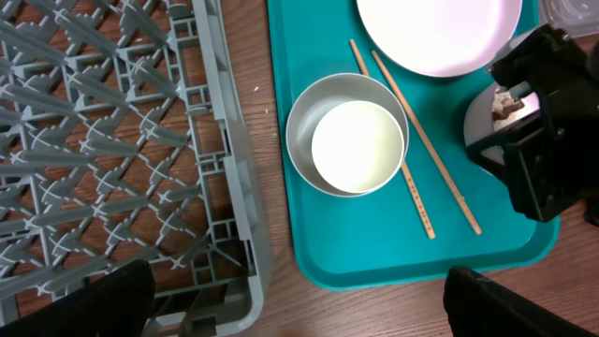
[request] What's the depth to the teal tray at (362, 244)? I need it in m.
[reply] 0.342m
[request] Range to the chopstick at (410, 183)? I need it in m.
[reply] 0.341m
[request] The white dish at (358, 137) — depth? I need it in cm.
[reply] 25.4cm
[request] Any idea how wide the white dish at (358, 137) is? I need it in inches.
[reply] 3.0in
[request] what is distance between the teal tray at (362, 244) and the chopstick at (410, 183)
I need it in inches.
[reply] 3.4in
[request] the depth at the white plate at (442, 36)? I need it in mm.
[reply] 343mm
